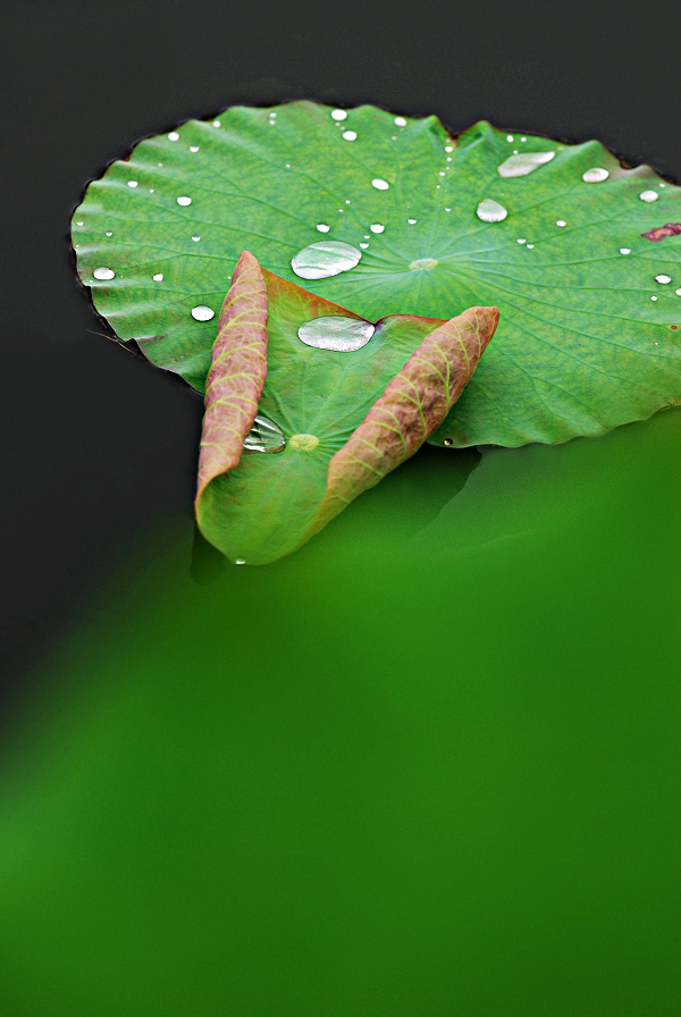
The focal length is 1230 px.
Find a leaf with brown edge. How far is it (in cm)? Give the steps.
Location: (317, 409)
Endpoints: (196, 511), (494, 309)
Apparent span = √((494 − 196)² + (511 − 309)²) = 360 px
True span ≈ 13.8 cm
Distance from the camera = focal length × true span / apparent span = 1230 × 13.8 / 360 = 47.1 cm
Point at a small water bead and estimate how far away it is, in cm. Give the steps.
Location: (336, 333)
Endpoints: (299, 333), (372, 333)
Apparent span = 372 − 299 = 73 px
True span ≈ 3.0 cm
Distance from the camera = focal length × true span / apparent span = 1230 × 3.0 / 73 = 50.5 cm
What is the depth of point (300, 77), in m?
0.651
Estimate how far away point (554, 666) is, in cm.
29.3
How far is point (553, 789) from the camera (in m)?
0.288
